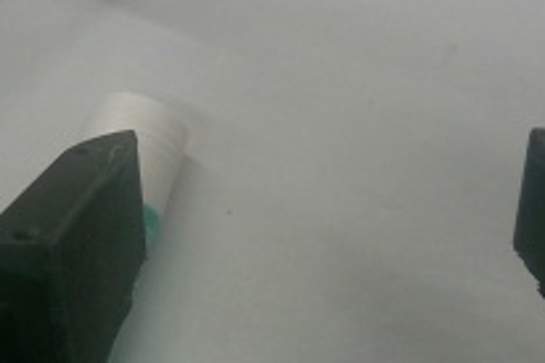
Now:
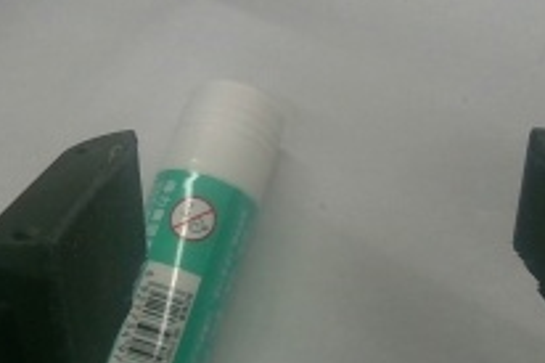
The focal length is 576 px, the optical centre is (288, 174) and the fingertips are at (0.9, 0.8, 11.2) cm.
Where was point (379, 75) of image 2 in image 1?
[290, 81]
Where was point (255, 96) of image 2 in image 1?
[157, 109]
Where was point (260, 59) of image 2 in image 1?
[173, 70]
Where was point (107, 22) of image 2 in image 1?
[23, 38]
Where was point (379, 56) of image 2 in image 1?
[290, 63]
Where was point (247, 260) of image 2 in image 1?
[151, 268]
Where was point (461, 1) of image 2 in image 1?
[374, 6]
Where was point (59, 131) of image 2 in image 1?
out of view
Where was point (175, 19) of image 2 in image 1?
[90, 34]
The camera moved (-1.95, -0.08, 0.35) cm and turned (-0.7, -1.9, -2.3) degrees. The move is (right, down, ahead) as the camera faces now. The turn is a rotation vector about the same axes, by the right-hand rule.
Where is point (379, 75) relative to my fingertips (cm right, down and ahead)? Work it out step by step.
In image 1: (290, 81)
Lens distortion: small
Without the rotation = (290, 81) rotated by (0.7, 1.9, 2.3) degrees = (313, 74)
Shift in x = 313 - 379 = -66 px
Pixels from centre = 313 - 288 = 25 px
Depth = (focal length * move right - pixels from centre * move ahead) / shift = (576 * (-1.95) - 25 * 0.35) / (-66) = (-1123.2 - 8.75) / (-66) = -1131.95 / (-66) = 17.2 cm
Right of the camera = (x - centre x) * depth / focal length = (379 - 288) * 17.2 / 576 = 2.7 cm
Down from the camera = (y - centre y) * depth / focal length = (75 - 174) * 17.2 / 576 = -3.0 cm
From the fingertips = (right, down, depth) - fingertips = (2.7, -3.0, 17.2) - (0.9, 0.8, 11.2) = (1.8, -3.8, 6.0) cm
If I closed now, would that point be between the fingertips? no
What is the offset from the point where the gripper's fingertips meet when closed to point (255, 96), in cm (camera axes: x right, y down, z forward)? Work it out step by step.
In image 1: (157, 109)
Lens distortion: small
Without the rotation = (157, 109) rotated by (0.7, 1.9, 2.3) degrees = (180, 98)
Shift in x = 180 - 255 = -75 px
Pixels from centre = 180 - 288 = -108 px
Depth = (focal length * move right - pixels from centre * move ahead) / shift = (576 * (-1.95) - (-108) * 0.35) / (-75) = (-1123.2 - (-37.8)) / (-75) = -1085.4 / (-75) = 14.5 cm
Right of the camera = (x - centre x) * depth / focal length = (255 - 288) * 14.5 / 576 = -0.8 cm
Down from the camera = (y - centre y) * depth / focal length = (96 - 174) * 14.5 / 576 = -2.0 cm
From the fingertips = (right, down, depth) - fingertips = (-0.8, -2.0, 14.5) - (0.9, 0.8, 11.2) = (-1.7, -2.8, 3.3) cm
If I closed now, would that point be between the fingertips? no
